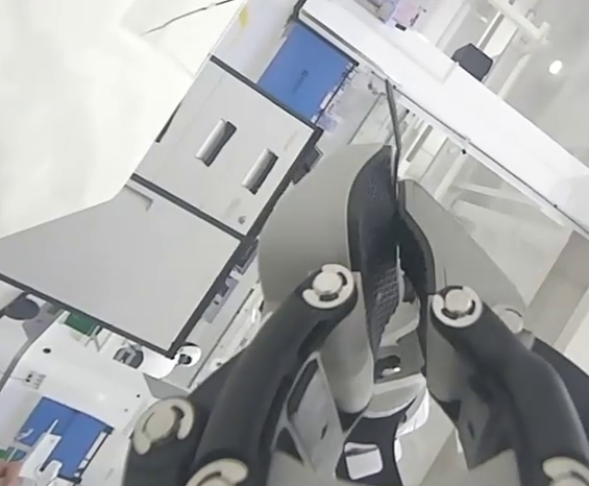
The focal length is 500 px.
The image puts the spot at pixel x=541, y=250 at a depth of 138.2 inches.
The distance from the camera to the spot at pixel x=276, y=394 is 3.1 inches.
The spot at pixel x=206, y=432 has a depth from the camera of 3.0 inches.
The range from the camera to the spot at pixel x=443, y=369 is 3.6 inches.
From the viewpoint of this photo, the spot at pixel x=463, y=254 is 4.1 inches away.
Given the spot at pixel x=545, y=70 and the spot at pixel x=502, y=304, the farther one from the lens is the spot at pixel x=545, y=70.
